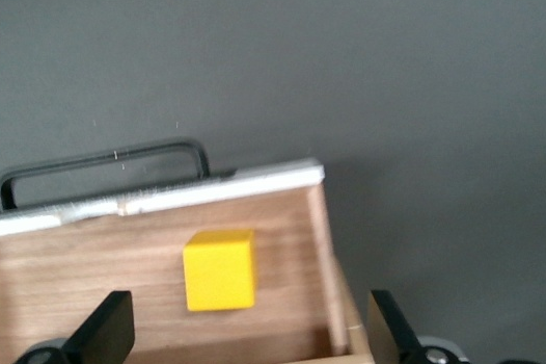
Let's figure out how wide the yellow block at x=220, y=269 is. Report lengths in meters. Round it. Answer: About 0.05 meters
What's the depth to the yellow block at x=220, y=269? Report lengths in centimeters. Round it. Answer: About 30 centimeters
